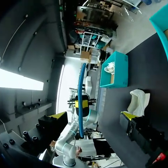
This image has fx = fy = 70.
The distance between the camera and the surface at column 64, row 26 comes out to 299 centimeters.
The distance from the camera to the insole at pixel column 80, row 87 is 23 centimeters.
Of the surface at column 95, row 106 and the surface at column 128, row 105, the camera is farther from the surface at column 95, row 106.
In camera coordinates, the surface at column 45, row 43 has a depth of 311 centimeters.
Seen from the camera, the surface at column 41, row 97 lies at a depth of 394 centimeters.
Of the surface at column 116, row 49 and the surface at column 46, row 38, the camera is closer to the surface at column 116, row 49.
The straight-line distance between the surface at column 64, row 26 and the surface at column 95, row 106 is 410 centimeters.
